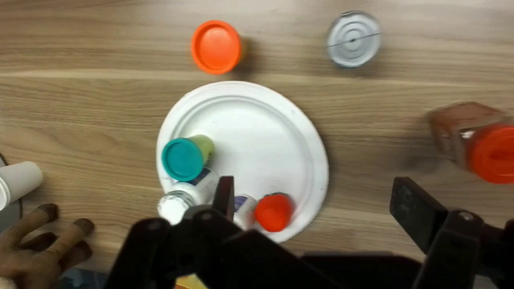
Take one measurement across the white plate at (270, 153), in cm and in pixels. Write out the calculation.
Actual span ≈ 21.3 cm
Edge pixels: (166, 117), (326, 189)
Apparent span = √((326 − 166)² + (189 − 117)²) = 175 px
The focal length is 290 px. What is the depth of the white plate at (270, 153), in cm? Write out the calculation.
Distance = focal length × actual span ÷ apparent span = 290 × 21.3 ÷ 175 = 35.3 cm
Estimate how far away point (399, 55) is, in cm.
30.1
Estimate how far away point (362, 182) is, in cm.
34.9
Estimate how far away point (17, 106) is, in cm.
43.9
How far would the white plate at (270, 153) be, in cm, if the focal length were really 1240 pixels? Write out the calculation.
Distance = focal length × actual span ÷ apparent span = 1240 × 21.3 ÷ 175 = 150.9 cm
